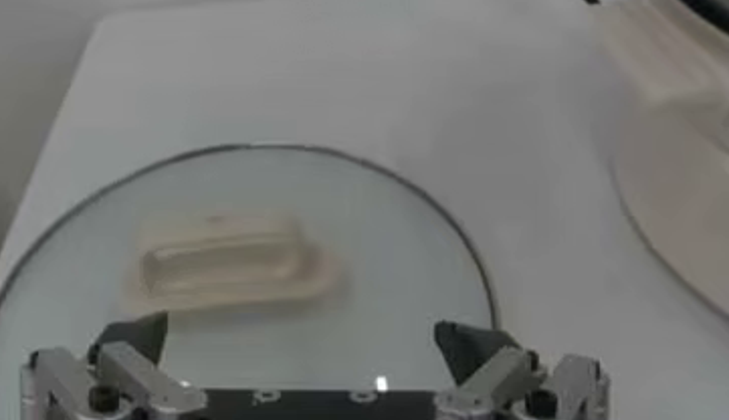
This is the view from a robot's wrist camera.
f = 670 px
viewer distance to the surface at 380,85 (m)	0.526
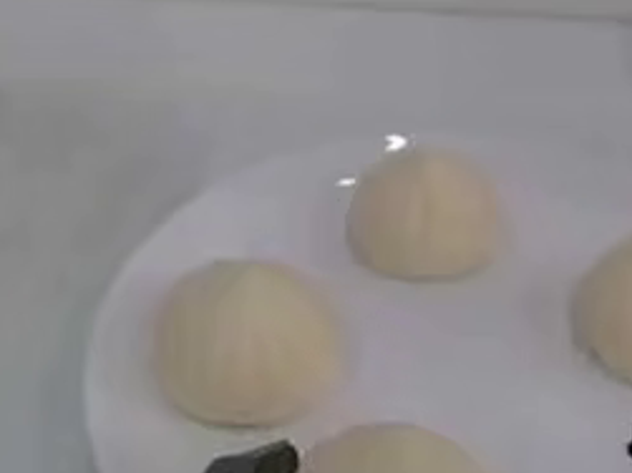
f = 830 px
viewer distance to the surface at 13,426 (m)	0.362
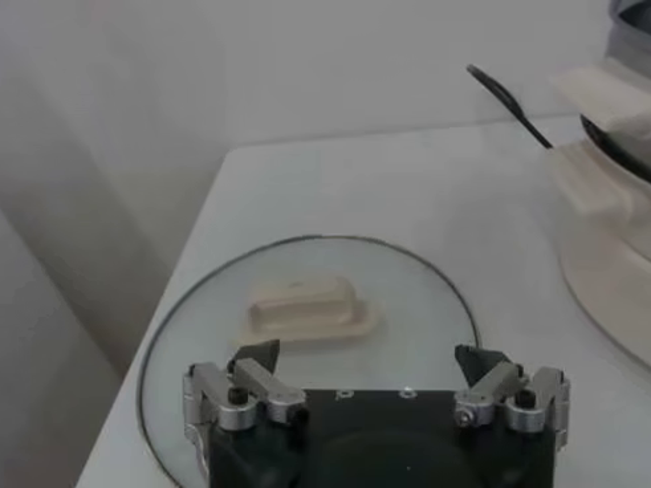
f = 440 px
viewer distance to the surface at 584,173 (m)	0.298
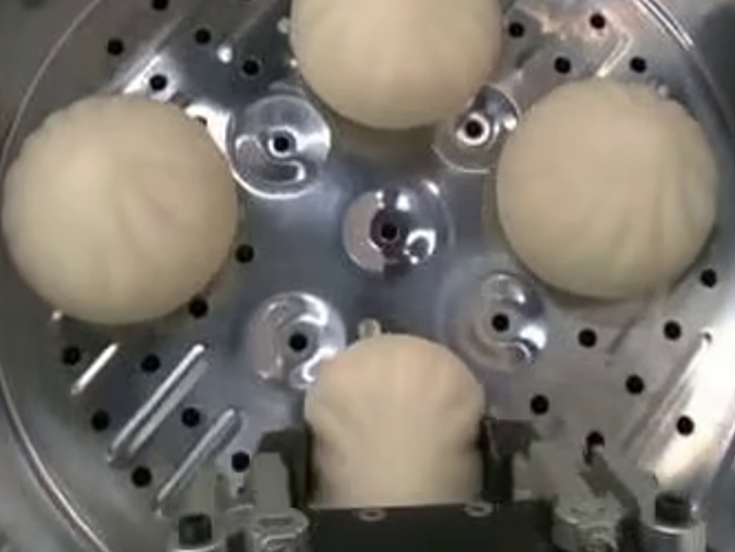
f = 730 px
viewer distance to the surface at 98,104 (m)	0.227
